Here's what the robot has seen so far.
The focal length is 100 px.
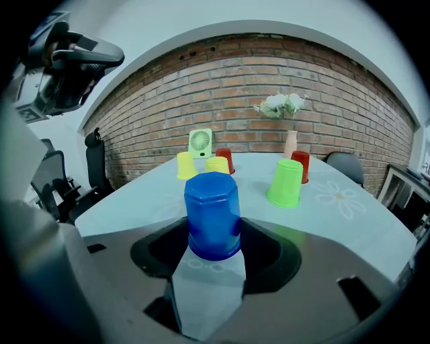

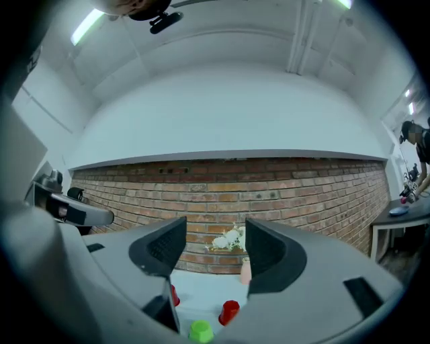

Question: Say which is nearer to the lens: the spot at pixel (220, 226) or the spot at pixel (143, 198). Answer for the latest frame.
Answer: spot at pixel (220, 226)

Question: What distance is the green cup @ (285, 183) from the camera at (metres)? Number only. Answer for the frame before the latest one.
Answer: 0.155

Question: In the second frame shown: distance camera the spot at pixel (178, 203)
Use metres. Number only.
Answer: 0.579

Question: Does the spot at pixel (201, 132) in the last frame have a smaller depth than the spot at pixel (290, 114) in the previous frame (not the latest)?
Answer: no

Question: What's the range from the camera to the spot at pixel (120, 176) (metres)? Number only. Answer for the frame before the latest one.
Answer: 0.955

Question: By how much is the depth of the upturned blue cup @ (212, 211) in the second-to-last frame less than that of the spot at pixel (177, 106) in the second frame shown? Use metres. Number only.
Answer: 0.633

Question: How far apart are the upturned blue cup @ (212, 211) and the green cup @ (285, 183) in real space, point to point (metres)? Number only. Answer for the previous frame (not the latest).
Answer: 0.149

